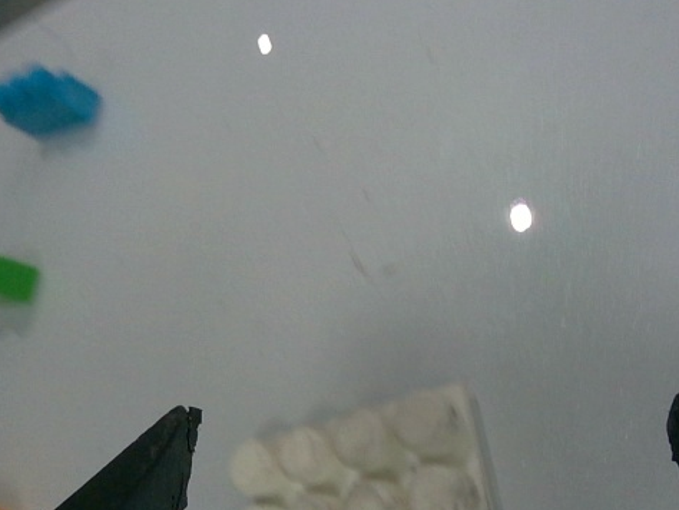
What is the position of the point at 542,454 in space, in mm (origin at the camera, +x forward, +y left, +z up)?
(232, -85, -84)

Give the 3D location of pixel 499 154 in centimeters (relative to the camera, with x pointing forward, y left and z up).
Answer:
(29.4, -8.2, 5.2)

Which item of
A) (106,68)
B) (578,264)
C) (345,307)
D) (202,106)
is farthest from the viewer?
(106,68)

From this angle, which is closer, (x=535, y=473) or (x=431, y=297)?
(x=535, y=473)

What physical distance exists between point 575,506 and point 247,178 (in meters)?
0.280

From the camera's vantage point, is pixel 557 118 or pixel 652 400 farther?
pixel 557 118

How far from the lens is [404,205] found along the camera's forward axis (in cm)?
31.5

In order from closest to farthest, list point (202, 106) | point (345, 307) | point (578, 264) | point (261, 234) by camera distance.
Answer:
point (578, 264) < point (345, 307) < point (261, 234) < point (202, 106)

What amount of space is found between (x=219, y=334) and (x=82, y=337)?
0.138 metres

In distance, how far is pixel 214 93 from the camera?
1.467 feet

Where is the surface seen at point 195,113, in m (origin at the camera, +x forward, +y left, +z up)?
(0.451, 0.111, 0.109)

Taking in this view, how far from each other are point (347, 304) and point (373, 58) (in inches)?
6.42

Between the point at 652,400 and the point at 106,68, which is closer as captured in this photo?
the point at 652,400

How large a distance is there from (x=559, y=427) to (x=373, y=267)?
127mm

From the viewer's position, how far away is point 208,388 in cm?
34.4

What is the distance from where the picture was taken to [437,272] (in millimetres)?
289

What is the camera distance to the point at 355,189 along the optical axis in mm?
338

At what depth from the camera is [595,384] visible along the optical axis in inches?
9.08

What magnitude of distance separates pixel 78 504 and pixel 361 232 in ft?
0.850

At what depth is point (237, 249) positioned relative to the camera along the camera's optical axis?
0.375 meters

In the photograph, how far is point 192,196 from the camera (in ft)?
1.375

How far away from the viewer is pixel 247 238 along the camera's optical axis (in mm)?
373

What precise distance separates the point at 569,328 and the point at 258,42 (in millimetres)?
317
